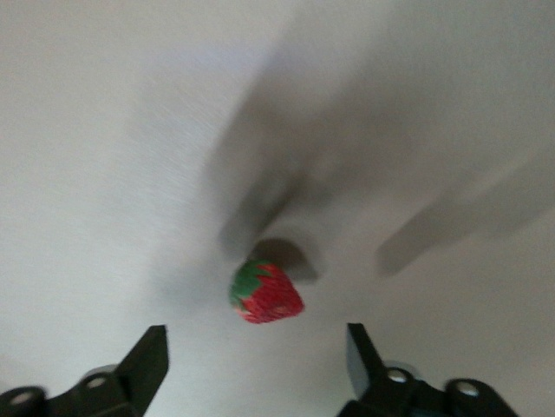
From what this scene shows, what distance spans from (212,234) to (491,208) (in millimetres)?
140

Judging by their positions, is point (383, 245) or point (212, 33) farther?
point (383, 245)

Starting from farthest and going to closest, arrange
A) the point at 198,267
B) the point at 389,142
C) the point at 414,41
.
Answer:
the point at 198,267 → the point at 389,142 → the point at 414,41

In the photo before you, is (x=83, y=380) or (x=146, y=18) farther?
(x=146, y=18)

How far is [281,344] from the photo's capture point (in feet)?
0.752

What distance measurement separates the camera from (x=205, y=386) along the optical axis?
0.267 meters

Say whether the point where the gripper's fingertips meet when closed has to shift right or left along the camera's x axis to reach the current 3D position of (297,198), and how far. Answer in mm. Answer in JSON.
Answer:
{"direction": "right", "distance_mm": 19}

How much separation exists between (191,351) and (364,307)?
0.442 ft

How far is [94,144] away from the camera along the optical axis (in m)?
0.166

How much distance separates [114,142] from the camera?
0.164m

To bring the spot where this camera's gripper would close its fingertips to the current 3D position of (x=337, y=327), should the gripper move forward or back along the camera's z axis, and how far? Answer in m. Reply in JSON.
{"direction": "forward", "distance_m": 0.050}

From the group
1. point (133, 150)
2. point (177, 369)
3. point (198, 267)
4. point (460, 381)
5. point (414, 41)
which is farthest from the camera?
point (177, 369)

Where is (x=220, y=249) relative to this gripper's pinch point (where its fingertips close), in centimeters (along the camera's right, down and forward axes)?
(-2.3, -3.7, 2.8)

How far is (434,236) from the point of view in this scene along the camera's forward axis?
167 mm

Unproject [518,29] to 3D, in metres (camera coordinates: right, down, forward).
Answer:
(0.084, -0.063, 0.117)

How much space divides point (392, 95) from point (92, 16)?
125 mm

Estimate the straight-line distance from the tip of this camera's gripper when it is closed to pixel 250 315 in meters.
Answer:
0.011

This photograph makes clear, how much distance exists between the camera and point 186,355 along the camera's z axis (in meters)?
0.252

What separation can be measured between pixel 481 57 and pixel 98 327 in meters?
0.284

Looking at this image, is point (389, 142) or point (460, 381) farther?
point (389, 142)

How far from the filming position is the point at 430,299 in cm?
19.0

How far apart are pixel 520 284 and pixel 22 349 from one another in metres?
0.368

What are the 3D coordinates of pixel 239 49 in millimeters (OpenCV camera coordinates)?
(-16, -64, 133)

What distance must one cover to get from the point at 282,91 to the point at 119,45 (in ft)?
0.232

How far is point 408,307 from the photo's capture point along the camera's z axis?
195 millimetres

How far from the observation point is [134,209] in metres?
0.185

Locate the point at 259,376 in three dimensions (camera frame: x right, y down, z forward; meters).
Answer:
(-0.015, 0.127, 0.254)
